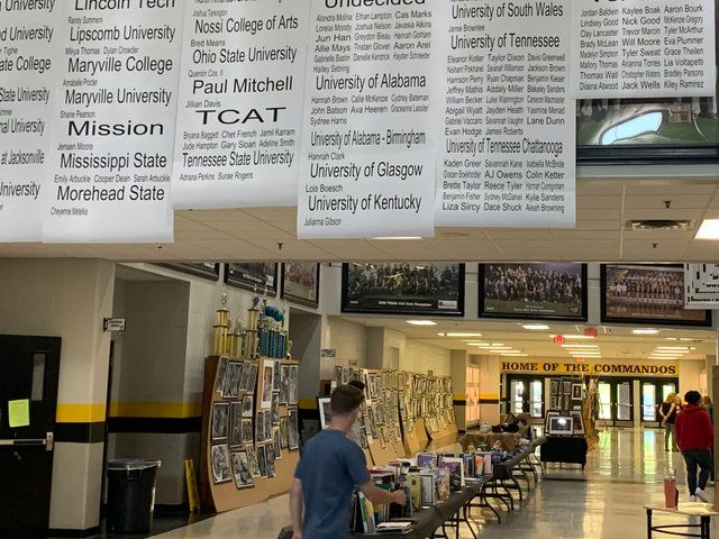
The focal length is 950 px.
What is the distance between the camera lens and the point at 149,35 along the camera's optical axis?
520cm

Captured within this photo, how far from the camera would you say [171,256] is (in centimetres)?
990

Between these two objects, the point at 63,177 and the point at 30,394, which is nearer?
the point at 63,177

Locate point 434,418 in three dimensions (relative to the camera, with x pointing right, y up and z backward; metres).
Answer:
(2.04, -4.01, -25.87)

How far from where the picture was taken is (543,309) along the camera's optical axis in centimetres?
1797

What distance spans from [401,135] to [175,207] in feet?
4.03

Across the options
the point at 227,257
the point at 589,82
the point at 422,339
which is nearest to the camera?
the point at 589,82

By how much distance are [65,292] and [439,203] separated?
7129 millimetres

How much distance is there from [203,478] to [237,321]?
249 cm

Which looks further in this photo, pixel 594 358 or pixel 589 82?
pixel 594 358

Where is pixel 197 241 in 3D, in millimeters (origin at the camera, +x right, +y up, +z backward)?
(-1425, 249, -8601)

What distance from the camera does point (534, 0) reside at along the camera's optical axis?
15.5 feet

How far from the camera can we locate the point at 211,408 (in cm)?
1253

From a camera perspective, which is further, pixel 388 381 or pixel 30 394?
pixel 388 381

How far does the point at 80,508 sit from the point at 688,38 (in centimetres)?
836

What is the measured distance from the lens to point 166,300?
1263 centimetres

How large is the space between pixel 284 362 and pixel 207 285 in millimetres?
2479

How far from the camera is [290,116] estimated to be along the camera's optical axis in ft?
16.1

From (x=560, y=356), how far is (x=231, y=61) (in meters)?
30.6

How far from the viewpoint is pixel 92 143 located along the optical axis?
5144 mm

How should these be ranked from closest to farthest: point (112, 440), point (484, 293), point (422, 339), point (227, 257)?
point (227, 257) < point (112, 440) < point (484, 293) < point (422, 339)

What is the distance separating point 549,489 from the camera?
15854 mm

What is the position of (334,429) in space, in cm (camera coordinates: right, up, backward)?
(-14, -91, -551)
